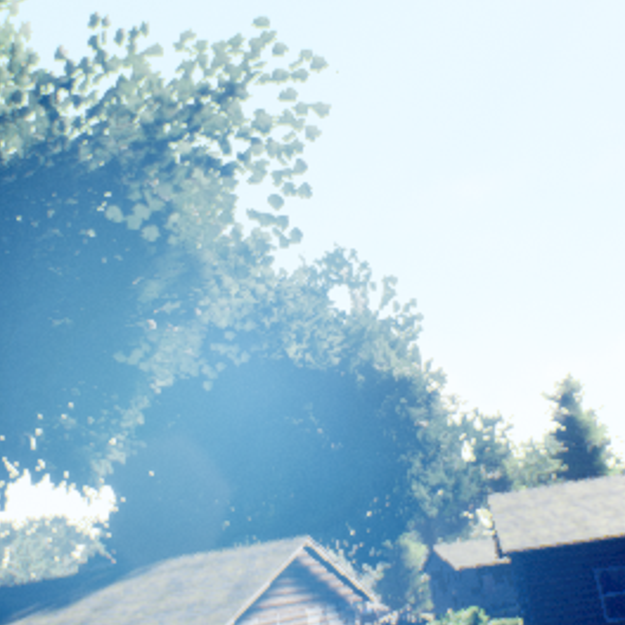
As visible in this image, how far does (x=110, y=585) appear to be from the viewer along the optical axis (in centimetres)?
2487

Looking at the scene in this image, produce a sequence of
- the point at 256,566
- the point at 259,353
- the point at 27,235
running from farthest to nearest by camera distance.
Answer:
the point at 259,353 → the point at 256,566 → the point at 27,235

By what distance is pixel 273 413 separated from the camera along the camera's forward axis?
3419 centimetres

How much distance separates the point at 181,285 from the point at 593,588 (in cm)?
1649

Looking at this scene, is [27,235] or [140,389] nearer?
[27,235]

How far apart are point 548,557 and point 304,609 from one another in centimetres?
808

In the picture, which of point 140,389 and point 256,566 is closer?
point 140,389

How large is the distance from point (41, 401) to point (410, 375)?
67.8 feet

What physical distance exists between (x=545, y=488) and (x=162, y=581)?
593 inches

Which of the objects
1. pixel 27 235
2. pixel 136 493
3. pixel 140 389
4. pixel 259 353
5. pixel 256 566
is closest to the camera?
pixel 27 235

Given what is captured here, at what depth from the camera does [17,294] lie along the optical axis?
18.4m

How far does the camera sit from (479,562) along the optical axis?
67954 mm

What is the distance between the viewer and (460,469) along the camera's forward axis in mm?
46720

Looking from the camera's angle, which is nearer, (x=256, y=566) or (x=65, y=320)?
(x=65, y=320)

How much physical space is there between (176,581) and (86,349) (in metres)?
8.23

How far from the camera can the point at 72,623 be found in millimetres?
21778

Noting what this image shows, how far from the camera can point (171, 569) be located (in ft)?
82.0

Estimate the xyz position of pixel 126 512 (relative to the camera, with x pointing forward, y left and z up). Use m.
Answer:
(42.40, 10.50, -11.30)

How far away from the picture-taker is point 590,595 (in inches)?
938

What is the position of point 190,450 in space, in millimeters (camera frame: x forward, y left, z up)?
(40829, 6646, -7542)

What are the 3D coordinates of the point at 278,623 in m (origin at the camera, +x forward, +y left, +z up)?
(22.60, 1.06, -9.36)

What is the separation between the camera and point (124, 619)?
2098cm

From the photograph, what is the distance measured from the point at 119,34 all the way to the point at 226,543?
112 ft
